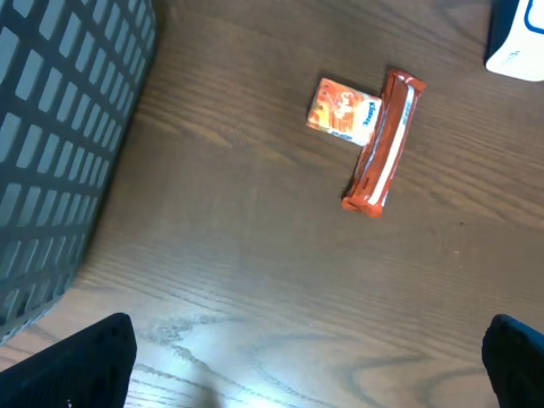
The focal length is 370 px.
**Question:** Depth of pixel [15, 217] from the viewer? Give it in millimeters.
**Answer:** About 239 mm.

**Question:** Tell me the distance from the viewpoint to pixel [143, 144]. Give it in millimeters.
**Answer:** About 430 mm.

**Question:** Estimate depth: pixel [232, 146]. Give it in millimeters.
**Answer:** About 433 mm.

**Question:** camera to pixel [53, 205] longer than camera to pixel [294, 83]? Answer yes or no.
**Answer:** No.

